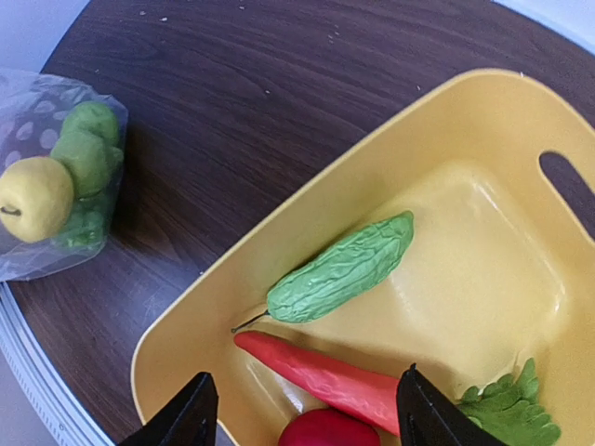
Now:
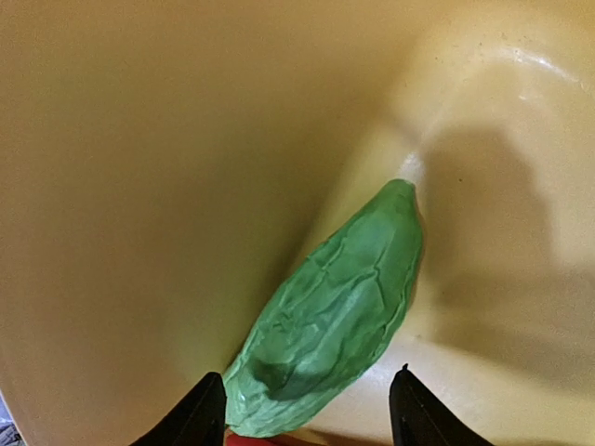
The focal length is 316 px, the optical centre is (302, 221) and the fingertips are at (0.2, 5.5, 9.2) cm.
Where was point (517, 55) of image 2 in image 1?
[474, 184]
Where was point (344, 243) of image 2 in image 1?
[390, 224]
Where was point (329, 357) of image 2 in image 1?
[372, 266]
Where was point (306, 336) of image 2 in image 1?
[366, 254]
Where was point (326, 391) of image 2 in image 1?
[358, 287]
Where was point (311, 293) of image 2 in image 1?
[373, 237]
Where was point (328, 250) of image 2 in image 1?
[382, 224]
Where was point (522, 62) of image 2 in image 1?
[475, 188]
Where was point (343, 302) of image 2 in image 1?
[385, 245]
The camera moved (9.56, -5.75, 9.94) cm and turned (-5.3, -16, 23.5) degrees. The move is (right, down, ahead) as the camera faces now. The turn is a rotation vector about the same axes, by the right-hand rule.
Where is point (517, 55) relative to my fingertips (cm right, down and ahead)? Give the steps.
Match in image 1: (474, 184)
Lens distortion: too large to triangulate
Estimated depth ≈ 7.5 cm
Right of the camera ≈ 6.9 cm
Down from the camera ≈ -5.3 cm
Offset = (right, down, depth) - fingertips = (6.9, -5.3, 7.5) - (0.2, 5.5, 9.2) = (6.7, -10.8, -1.7) cm
If I closed now, would that point be between the fingertips? no
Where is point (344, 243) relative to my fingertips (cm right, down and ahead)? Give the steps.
Match in image 1: (390, 224)
Lens distortion: small
Corrected for the turn = (390, 224) rotated by (5.3, 16, -23.5) degrees = (481, 134)
Shift in x = 481 - 344 = 137 px
Pixels from centre = 481 - 302 = 179 px
Depth = (focal length * move right - pixels from centre * move ahead) / shift = (316 * 9.56 - 179 * 9.94) / 137 = (3020.96 - 1779.26) / 137 = 1241.7 / 137 = 9.1 cm
Right of the camera = (x - centre x) * depth / focal length = (344 - 302) * 9.1 / 316 = 1.2 cm
Down from the camera = (y - centre y) * depth / focal length = (243 - 221) * 9.1 / 316 = 0.6 cm
Offset = (right, down, depth) - fingertips = (1.2, 0.6, 9.1) - (0.2, 5.5, 9.2) = (1.0, -4.9, -0.1) cm
If I closed now, would that point be between the fingertips? no
